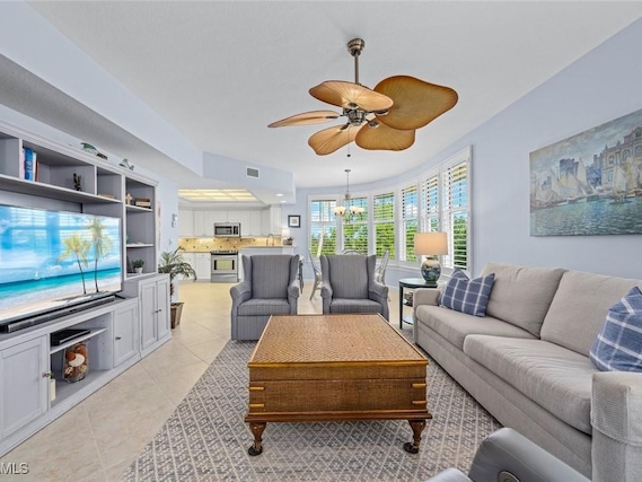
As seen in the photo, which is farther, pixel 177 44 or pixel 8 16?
pixel 177 44

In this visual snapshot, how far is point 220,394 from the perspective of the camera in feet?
7.78

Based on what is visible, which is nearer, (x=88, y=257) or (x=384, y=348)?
(x=384, y=348)

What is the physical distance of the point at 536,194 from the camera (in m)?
3.00

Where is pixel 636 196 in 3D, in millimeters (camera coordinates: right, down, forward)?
(2076, -289, 2129)

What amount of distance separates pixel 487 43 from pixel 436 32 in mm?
442

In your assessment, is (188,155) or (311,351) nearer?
(311,351)

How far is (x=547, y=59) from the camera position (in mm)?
2536

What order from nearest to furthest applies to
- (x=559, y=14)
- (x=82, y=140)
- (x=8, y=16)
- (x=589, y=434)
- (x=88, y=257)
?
(x=589, y=434)
(x=8, y=16)
(x=559, y=14)
(x=88, y=257)
(x=82, y=140)

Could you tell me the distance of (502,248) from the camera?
11.7 feet

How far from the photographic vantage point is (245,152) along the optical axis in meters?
4.98

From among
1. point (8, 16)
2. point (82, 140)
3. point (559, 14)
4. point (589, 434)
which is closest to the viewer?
point (589, 434)

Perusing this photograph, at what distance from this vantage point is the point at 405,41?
226cm

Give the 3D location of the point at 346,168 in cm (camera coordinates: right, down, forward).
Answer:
(50, -141, 615)

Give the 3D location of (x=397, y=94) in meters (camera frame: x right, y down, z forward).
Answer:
(0.43, -0.82, 1.77)

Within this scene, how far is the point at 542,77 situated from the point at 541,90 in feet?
0.53

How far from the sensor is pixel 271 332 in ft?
7.74

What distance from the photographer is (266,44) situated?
7.44ft

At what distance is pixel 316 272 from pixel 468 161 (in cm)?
332

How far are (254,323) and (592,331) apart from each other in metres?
2.93

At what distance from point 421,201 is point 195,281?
6.32 m

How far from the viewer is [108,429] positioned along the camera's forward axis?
6.35ft

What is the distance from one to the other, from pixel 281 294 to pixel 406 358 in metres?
2.35
